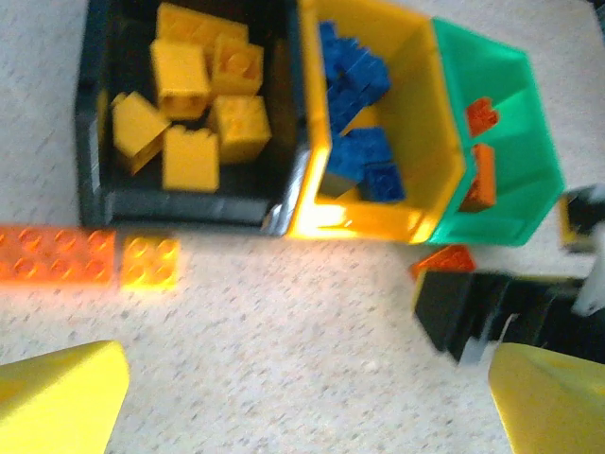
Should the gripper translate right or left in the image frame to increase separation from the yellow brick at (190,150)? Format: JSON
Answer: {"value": "right"}
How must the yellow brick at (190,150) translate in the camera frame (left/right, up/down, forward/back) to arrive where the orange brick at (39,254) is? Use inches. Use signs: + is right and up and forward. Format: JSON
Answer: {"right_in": -2.8, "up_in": -2.5, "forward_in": -1.4}
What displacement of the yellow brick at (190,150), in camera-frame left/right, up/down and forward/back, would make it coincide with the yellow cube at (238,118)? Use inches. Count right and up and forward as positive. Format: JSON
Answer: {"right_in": 1.1, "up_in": 0.9, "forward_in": 0.5}
